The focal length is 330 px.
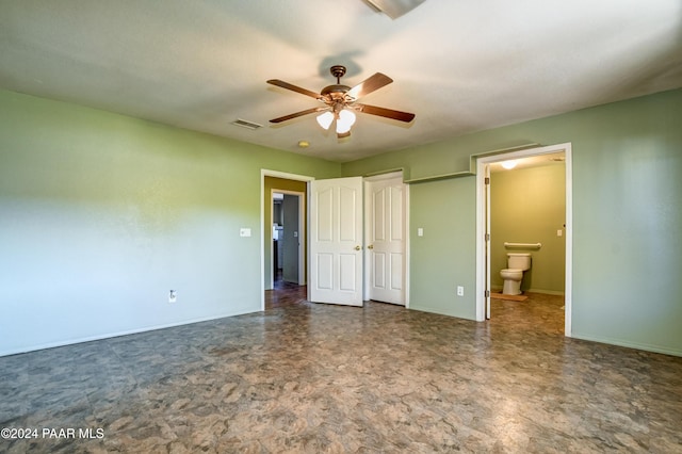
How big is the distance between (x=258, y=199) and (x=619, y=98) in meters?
4.33

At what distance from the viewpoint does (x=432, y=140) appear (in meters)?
4.61

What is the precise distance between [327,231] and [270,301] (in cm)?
152

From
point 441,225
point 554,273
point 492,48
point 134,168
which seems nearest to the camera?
point 492,48

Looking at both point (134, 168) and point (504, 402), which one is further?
point (134, 168)

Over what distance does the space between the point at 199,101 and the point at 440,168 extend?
3148 millimetres

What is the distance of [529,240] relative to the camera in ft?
20.6

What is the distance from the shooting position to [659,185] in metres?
3.05

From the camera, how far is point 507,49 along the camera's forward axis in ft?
7.73

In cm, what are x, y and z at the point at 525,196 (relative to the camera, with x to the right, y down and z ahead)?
(355, -58, 628)

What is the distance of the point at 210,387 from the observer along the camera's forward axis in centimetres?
238

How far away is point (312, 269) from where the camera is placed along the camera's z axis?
549 cm

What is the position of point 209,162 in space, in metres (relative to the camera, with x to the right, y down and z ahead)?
(-1.74, -0.85, 4.32)

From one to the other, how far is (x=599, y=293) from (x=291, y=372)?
3.16 metres

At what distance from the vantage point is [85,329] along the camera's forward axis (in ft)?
11.1

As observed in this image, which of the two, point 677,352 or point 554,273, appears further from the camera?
point 554,273

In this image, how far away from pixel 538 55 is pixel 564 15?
0.46m

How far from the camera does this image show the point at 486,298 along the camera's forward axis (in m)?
4.32

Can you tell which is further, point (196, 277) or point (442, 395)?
point (196, 277)

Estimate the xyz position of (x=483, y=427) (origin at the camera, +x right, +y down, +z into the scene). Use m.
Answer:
(0.82, 1.16, 1.88)

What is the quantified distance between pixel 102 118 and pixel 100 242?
1.33 meters

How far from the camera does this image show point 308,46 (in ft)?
7.57

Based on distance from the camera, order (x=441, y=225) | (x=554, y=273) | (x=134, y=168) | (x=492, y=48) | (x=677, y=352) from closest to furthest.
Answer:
(x=492, y=48) → (x=677, y=352) → (x=134, y=168) → (x=441, y=225) → (x=554, y=273)
